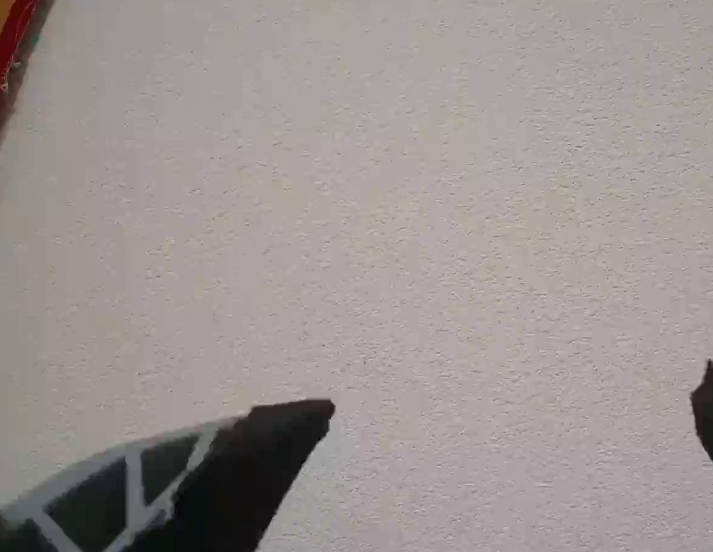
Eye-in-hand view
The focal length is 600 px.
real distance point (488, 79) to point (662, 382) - 25 centimeters
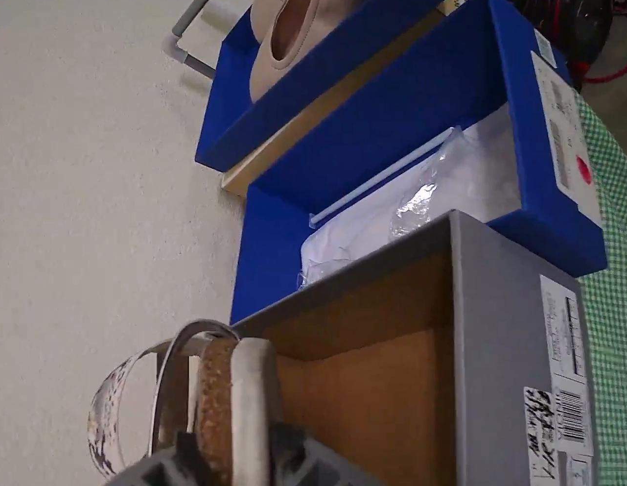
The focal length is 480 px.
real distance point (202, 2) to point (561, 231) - 45 centimeters
